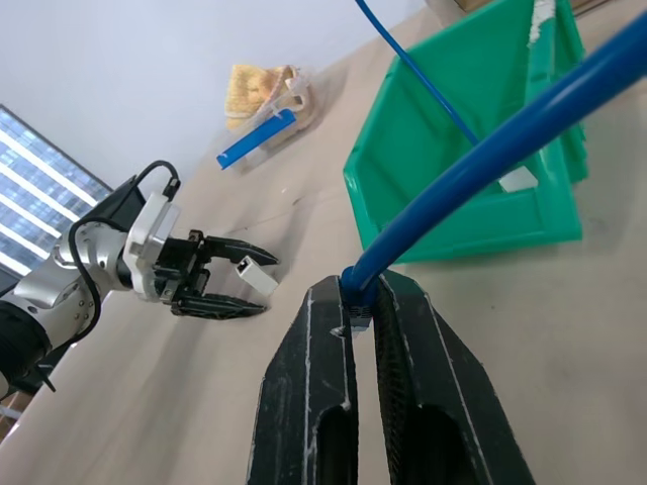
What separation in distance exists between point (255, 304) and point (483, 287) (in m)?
0.19

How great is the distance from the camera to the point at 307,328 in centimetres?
7.1

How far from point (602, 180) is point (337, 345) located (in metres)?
0.21

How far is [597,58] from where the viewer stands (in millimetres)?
48

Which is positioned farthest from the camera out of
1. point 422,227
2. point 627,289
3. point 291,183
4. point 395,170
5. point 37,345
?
point 291,183

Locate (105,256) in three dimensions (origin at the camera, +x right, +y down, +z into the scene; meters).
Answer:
(-0.186, 0.012, 0.348)

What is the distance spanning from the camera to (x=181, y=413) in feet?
1.05

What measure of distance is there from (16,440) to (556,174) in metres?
0.67

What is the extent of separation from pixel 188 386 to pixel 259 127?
1.203 ft

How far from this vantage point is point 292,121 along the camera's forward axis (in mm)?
547

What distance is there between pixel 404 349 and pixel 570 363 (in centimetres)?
13.7

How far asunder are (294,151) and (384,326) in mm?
472

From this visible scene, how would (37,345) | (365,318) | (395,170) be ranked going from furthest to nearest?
(37,345)
(395,170)
(365,318)

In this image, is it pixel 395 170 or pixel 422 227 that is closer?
pixel 422 227

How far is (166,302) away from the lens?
0.35m

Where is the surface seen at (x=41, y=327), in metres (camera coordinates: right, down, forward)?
(-0.223, 0.069, 0.318)

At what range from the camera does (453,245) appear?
0.22 m

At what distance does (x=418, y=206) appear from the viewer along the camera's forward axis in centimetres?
6.6

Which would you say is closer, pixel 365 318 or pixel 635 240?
pixel 365 318

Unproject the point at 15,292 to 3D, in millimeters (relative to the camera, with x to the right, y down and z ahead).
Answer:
(-248, 41, 323)

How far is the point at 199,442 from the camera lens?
0.937 ft

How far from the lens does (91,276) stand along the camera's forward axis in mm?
348

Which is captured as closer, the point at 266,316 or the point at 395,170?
the point at 395,170
